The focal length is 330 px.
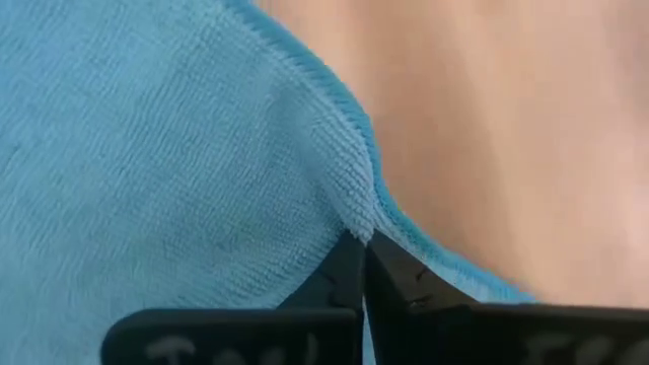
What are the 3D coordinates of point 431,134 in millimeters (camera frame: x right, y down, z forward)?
(36, -17, 112)

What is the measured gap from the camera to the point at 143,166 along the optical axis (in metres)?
0.095

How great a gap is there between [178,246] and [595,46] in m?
0.166

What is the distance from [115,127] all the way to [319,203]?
63 millimetres

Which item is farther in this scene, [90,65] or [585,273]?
[585,273]

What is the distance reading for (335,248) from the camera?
87 mm

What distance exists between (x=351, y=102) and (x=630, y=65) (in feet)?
0.386

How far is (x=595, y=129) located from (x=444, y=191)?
70mm

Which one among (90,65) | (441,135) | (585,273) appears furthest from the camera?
(585,273)

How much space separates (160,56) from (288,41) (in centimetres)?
3.6

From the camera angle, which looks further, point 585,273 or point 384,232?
point 585,273

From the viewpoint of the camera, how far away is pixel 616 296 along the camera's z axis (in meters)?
0.139

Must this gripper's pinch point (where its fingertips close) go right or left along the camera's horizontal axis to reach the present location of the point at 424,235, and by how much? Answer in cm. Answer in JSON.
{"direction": "right", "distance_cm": 2.3}

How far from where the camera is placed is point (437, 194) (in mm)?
115

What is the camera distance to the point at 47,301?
0.095 metres

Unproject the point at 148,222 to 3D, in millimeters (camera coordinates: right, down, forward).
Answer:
(-53, 11, 98)

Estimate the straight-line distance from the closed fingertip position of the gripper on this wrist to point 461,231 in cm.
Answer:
4.0

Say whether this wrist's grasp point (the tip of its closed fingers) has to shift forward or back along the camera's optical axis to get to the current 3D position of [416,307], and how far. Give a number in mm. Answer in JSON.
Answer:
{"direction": "back", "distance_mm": 50}

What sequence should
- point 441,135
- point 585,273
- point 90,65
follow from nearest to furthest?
point 90,65
point 441,135
point 585,273

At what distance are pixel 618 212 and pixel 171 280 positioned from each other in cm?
17.3

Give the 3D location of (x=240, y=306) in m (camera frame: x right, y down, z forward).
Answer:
(-0.027, 0.039, 0.104)

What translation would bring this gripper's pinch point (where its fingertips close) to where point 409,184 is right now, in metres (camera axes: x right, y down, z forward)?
(0.018, -0.019, 0.003)

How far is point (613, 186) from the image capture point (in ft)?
0.436

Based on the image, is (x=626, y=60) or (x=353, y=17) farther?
(x=626, y=60)

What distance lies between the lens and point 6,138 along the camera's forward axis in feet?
0.286

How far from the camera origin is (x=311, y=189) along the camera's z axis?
0.342 feet

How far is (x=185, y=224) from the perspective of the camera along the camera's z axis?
3.95 inches
